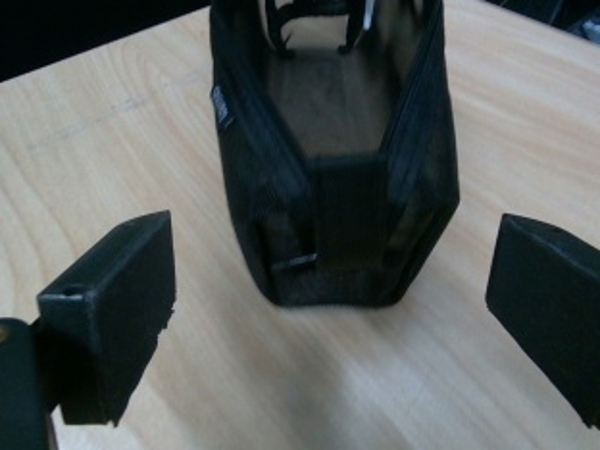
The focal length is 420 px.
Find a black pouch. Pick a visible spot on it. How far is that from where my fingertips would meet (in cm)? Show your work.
Where the fingertips would meet: at (322, 243), depth ≈ 11.2 cm
Black pouch: at (331, 89), depth ≈ 25.2 cm
Ahead = object depth − fingertip depth = 25.2 − 11.2 = 14.0 cm
Right of the fingertips ≈ 1.6 cm
Down from the fingertips ≈ -8.4 cm
Total distance = √(ahead² + right² + down²) = √(14.0² + 1.6² + (-8.4)²) = 16.4 cm
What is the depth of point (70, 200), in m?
0.21
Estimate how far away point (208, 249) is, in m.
0.19
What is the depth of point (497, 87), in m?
0.26
